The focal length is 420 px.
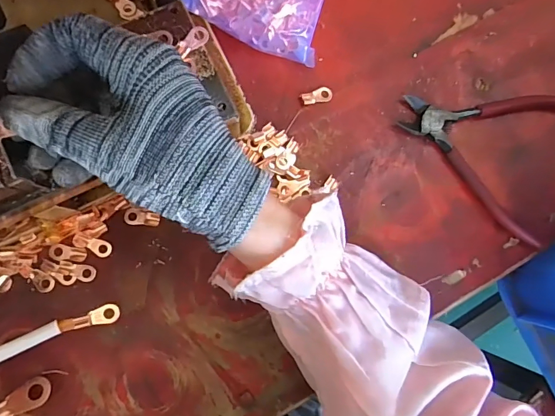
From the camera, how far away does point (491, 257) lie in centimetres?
32.1

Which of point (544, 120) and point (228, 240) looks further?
point (544, 120)

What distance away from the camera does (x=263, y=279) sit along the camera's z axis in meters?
0.203

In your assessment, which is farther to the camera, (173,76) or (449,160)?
(449,160)

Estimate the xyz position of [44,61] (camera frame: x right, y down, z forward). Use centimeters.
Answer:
(-10.4, -6.5, 18.9)

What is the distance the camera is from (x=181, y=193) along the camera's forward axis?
0.177 m

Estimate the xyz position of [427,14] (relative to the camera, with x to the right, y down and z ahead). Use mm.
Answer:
(124, -160, 340)

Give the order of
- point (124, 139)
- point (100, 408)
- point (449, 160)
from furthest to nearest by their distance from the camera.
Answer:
point (449, 160) > point (100, 408) > point (124, 139)

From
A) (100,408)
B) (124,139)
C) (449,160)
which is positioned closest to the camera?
(124,139)

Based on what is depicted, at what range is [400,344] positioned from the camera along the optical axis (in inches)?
8.48

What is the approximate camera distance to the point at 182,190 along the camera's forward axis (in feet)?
0.580

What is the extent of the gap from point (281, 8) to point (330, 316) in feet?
0.691

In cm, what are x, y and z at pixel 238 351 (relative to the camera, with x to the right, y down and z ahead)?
(-2.7, 10.3, 29.9)

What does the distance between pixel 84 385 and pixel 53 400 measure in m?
0.022

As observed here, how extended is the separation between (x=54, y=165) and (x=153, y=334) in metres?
0.145

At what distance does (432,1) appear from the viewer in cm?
34.2

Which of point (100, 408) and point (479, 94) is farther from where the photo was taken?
point (479, 94)

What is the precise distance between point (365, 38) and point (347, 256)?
199mm

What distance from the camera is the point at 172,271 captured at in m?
0.304

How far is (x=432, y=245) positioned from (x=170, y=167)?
0.223 meters

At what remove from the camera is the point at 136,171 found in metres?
0.174

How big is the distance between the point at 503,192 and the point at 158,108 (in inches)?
10.79

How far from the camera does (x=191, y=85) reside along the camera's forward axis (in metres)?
0.185
